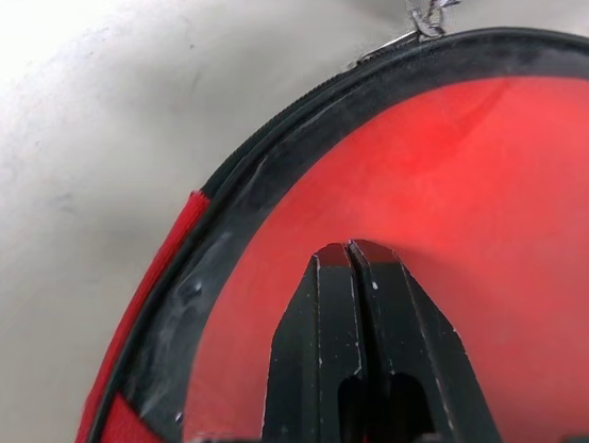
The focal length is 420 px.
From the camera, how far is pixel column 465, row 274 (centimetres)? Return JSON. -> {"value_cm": 10.4}
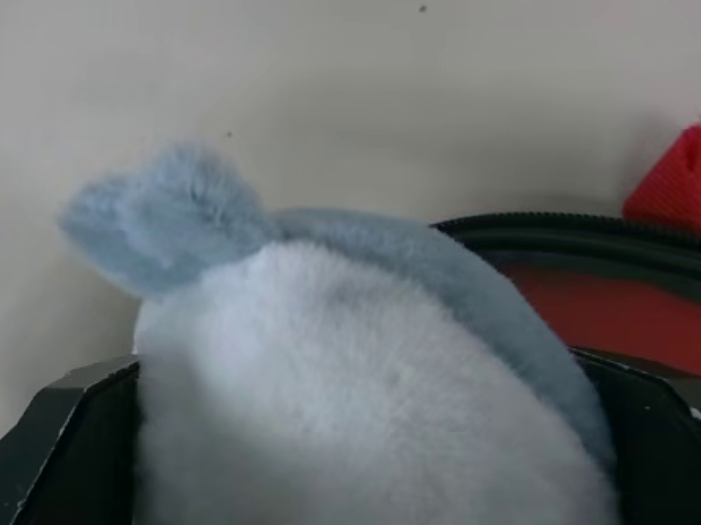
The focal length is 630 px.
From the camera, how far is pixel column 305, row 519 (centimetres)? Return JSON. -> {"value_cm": 7.5}
